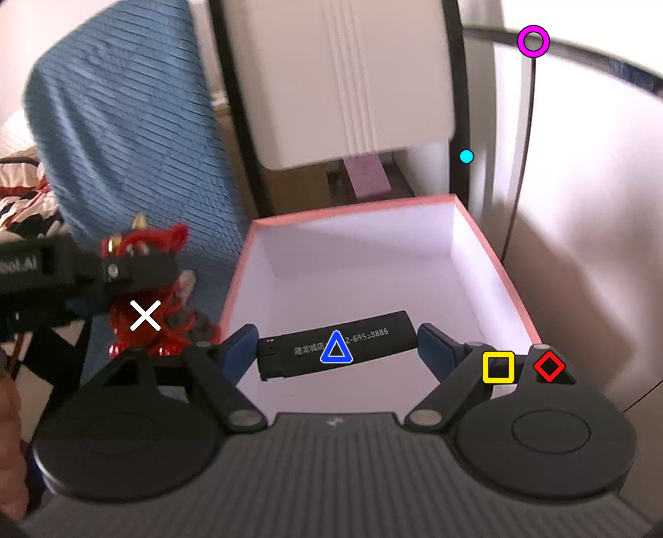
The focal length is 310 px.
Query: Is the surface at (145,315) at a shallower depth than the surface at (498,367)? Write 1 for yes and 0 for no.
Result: 0
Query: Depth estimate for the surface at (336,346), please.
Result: The camera sees the surface at (336,346) at a depth of 12.7 cm.
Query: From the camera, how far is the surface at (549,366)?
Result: The z-distance from the camera to the surface at (549,366) is 7.2 cm.
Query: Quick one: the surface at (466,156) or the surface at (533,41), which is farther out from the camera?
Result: Between the surface at (533,41) and the surface at (466,156), the greater distance from the camera belongs to the surface at (466,156).
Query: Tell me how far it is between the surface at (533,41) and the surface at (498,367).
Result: distance from the surface at (533,41) to the surface at (498,367) is roughly 43.4 cm
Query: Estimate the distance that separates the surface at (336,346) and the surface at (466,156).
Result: A straight line from the surface at (336,346) to the surface at (466,156) would be 42.7 cm long.
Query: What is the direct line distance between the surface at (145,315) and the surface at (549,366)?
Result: The vector from the surface at (145,315) to the surface at (549,366) has a length of 17.9 cm.
